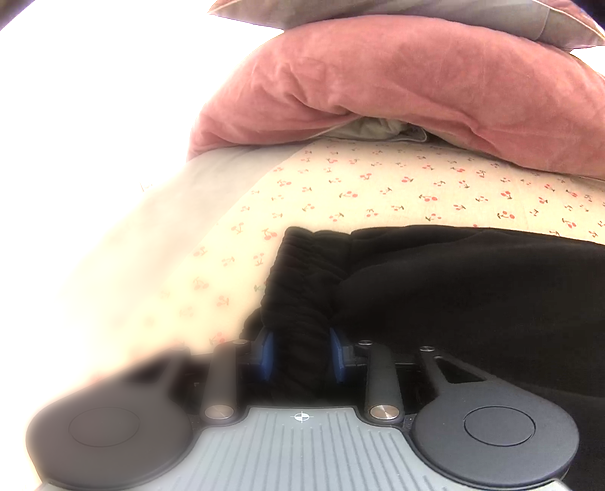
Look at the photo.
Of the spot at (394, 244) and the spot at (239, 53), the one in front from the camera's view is the spot at (394, 244).
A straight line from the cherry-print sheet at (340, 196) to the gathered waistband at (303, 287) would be 0.148 meters long.
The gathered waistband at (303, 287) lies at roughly 0.146 meters from the camera.
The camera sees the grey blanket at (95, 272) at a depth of 0.261 meters.
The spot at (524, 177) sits 0.235 meters from the camera.
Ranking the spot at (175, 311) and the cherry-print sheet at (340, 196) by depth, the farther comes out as the cherry-print sheet at (340, 196).
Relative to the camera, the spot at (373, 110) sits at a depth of 0.295 meters.
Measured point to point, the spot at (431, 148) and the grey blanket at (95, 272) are 0.446 meters apart.
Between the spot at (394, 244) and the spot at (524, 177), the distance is 0.223 meters.
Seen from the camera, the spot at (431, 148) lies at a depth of 0.321 meters.
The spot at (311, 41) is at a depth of 0.303 meters.
